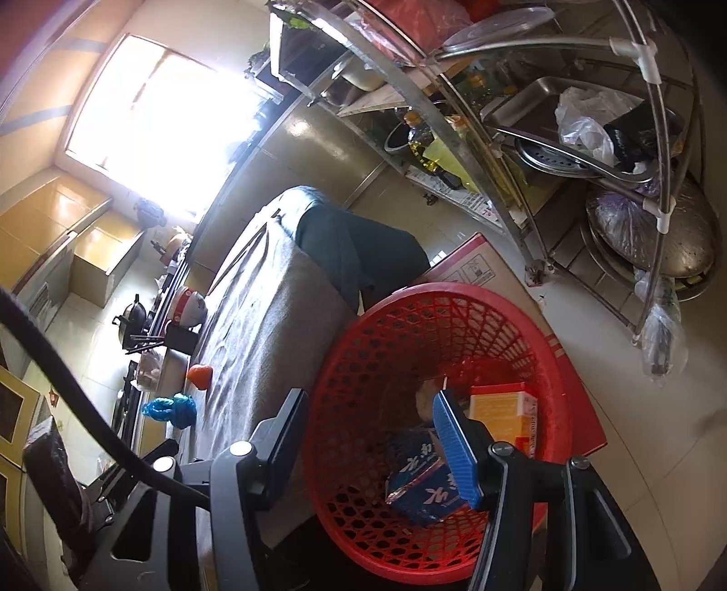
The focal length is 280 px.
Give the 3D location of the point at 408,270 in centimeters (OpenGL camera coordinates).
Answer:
(7.5, 9.2, -51.2)

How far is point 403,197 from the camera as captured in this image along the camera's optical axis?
4.491 ft

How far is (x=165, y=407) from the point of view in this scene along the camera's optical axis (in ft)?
1.44

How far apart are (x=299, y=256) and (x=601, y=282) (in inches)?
26.91

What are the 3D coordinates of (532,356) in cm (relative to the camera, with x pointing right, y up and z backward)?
(11.0, -2.4, -16.4)

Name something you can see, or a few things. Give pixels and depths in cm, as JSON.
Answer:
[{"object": "blue carton", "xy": [420, 489], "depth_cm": 21.3}]

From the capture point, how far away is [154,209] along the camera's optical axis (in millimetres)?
1684

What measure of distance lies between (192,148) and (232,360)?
2187 millimetres

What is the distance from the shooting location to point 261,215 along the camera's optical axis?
683 millimetres

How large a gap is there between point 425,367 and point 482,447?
0.779ft

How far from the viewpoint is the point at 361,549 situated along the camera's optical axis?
0.18m

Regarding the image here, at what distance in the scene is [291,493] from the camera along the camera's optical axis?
0.808 ft

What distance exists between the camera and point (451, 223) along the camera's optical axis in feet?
3.48

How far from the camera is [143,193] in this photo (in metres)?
1.59

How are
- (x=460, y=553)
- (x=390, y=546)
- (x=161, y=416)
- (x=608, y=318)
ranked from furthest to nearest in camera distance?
(x=608, y=318) → (x=161, y=416) → (x=390, y=546) → (x=460, y=553)

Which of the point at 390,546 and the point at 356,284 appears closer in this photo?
the point at 390,546

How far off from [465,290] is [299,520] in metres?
0.28

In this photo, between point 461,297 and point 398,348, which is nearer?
point 461,297
